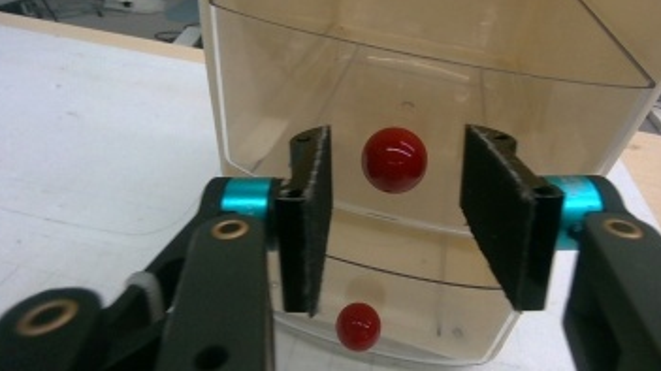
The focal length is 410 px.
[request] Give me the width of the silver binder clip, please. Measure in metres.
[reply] Not in frame
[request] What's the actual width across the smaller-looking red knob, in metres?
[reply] 0.016 m
